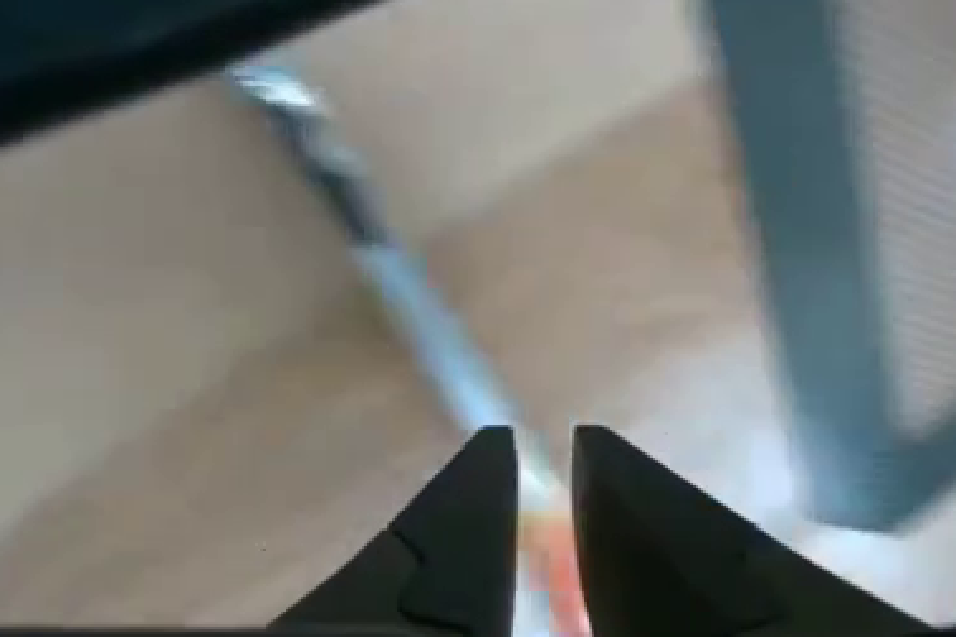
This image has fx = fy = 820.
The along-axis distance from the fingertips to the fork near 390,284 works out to 10 mm.
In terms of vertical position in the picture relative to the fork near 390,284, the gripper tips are further down.
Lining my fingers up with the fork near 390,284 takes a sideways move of 21 mm to the left.
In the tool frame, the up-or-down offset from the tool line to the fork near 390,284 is 23 mm up.
